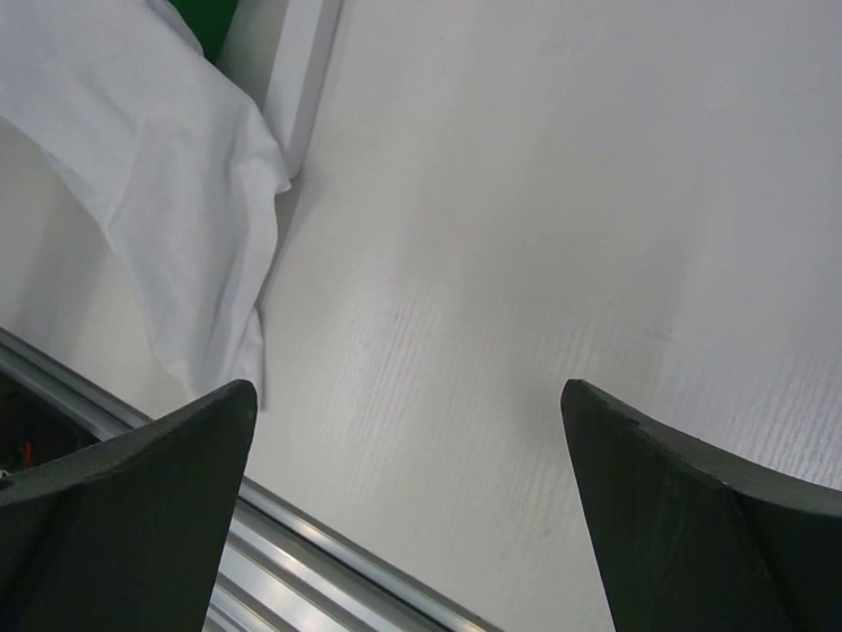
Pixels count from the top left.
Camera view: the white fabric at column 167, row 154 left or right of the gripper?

Left.

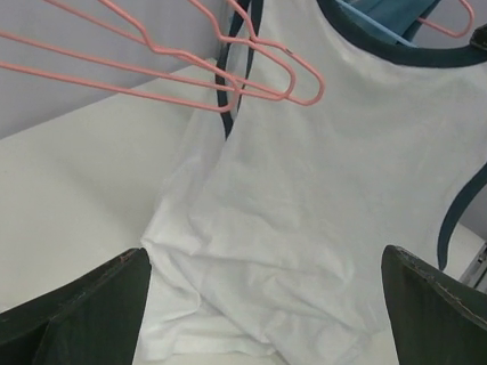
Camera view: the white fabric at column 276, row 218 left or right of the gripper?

Right.

